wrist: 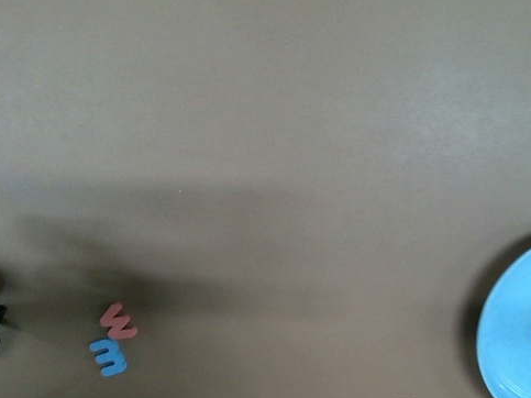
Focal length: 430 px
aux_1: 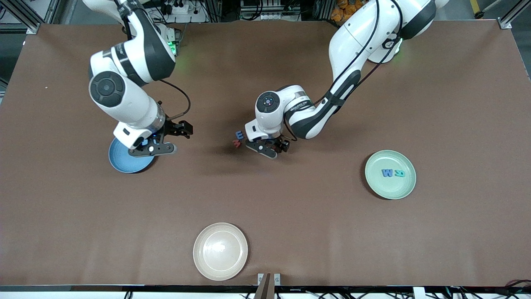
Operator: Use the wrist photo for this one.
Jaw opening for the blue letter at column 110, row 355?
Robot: 1.1 inches
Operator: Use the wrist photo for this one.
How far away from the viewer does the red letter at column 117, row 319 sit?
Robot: 15.6 inches
